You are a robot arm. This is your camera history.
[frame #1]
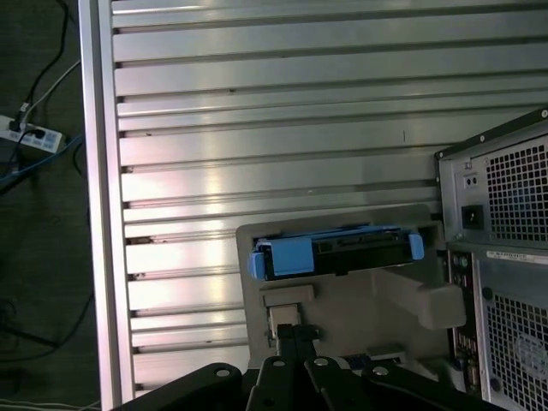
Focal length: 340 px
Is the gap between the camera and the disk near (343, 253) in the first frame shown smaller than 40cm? yes
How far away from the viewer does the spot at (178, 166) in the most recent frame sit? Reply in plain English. The spot at (178, 166) in the most recent frame appears at a camera distance of 38.1cm.
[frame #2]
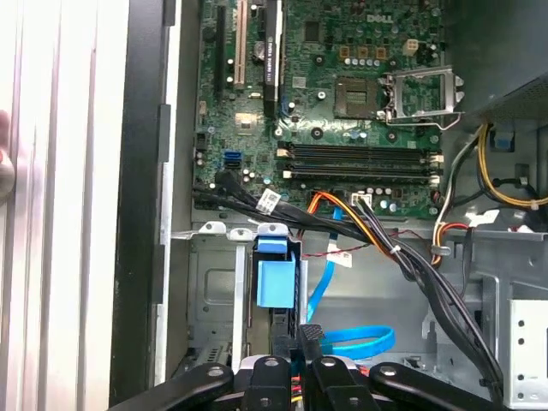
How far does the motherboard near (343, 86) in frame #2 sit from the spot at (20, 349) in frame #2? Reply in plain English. The vector from the spot at (20, 349) in frame #2 to the motherboard near (343, 86) in frame #2 has a length of 42.4cm.
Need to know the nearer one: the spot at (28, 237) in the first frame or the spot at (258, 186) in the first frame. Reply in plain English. Looking at the spot at (28, 237) in the first frame and the spot at (258, 186) in the first frame, what sits nearer the lens is the spot at (258, 186) in the first frame.
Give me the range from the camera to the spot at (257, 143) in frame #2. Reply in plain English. The spot at (257, 143) in frame #2 sits 33.7cm from the camera.
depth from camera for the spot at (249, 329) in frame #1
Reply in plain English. The camera is separated from the spot at (249, 329) in frame #1 by 36.5cm.
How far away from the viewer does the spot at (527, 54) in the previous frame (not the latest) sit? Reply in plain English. The scene depth at the spot at (527, 54) in the previous frame (not the latest) is 39.5cm.
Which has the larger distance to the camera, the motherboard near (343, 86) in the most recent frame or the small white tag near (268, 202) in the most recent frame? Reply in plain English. Comparing the motherboard near (343, 86) in the most recent frame with the small white tag near (268, 202) in the most recent frame, the object at greater depth is the motherboard.
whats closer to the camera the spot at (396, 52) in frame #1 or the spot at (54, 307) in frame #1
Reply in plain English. Of the spot at (396, 52) in frame #1 and the spot at (54, 307) in frame #1, the camera is closer to the spot at (396, 52) in frame #1.
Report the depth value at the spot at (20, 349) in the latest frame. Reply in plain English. The camera sees the spot at (20, 349) in the latest frame at a depth of 34.5cm.
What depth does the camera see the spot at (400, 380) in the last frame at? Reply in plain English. From where the picture was taken, the spot at (400, 380) in the last frame is about 10.2cm away.
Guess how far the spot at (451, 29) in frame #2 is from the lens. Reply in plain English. The spot at (451, 29) in frame #2 has a depth from the camera of 33.8cm.
